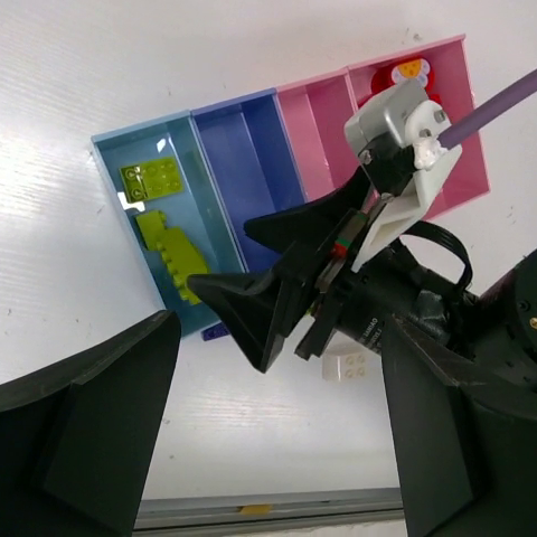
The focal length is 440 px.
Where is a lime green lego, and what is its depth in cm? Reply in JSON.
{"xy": [151, 179], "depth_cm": 37.5}
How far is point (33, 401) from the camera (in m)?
0.073
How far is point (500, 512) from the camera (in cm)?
6.4
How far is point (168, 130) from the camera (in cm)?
37.3
